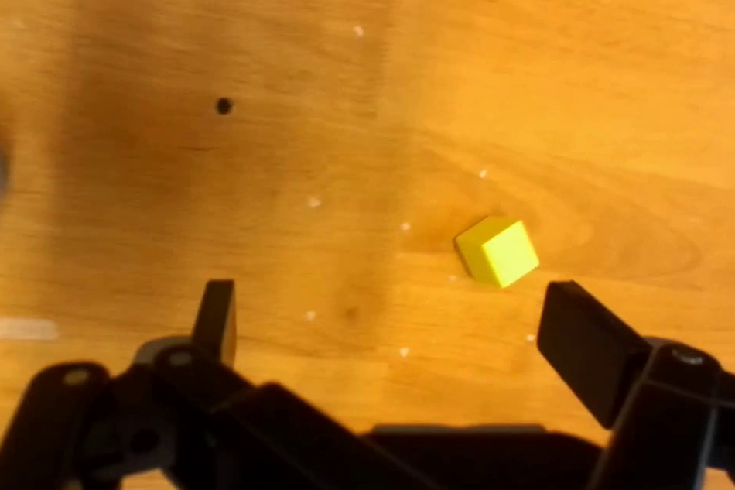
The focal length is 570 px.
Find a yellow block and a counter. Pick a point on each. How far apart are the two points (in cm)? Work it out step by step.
Yellow block: pixel (498, 251), depth ≈ 33.6 cm
Counter: pixel (644, 91), depth ≈ 35.6 cm
Difference in the image plane ≈ 14.0 cm
Depth difference = 35.6 − 33.6 = 2.0 cm
Distance = √(difference in the image plane² + depth difference²) = √(14.0² + 2.0²) = 14.1 cm
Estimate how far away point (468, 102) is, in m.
0.336
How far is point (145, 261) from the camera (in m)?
0.323
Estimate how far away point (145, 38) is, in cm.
29.4
